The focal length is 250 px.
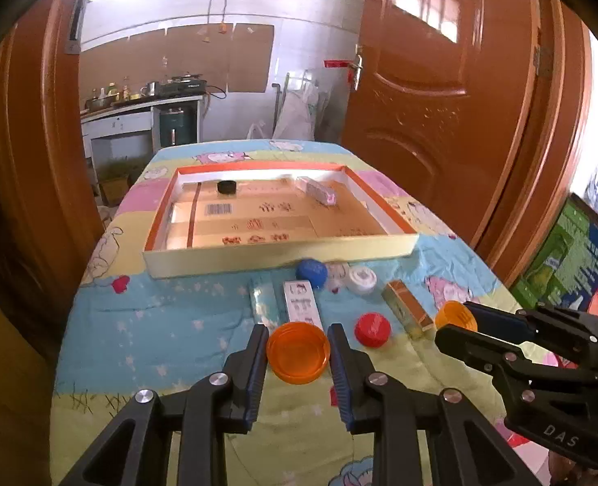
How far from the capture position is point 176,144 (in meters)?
1.541

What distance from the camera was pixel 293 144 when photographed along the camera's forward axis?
67.2cm

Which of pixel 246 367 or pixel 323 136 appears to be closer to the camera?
pixel 246 367

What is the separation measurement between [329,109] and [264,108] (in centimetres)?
61.3

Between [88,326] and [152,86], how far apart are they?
2.112 m

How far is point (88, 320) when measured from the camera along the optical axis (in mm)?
156

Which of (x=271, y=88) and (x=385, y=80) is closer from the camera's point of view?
(x=385, y=80)

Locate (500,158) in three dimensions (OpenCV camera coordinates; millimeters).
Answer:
(502, -229, 451)

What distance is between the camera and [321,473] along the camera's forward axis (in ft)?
0.335

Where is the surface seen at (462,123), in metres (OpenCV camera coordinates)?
(0.457, -0.353, 0.537)

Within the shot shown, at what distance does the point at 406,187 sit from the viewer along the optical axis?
2.666ft

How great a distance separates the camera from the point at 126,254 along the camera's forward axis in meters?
0.230

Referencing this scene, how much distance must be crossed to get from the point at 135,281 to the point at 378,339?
0.746ft

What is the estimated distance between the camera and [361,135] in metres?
1.018

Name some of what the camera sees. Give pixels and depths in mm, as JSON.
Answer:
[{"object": "translucent orange lid", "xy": [299, 353], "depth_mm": 109}, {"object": "desk", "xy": [147, 328], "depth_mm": 167}, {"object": "white round cap", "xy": [362, 279], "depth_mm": 232}, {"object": "black cap", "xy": [226, 187], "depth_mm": 359}, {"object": "red cap", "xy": [372, 329], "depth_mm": 186}, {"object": "blue cap", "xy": [311, 272], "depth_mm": 232}]

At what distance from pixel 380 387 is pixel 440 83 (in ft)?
2.774

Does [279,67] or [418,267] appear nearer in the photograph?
[418,267]

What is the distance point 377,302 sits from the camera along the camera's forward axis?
0.226m
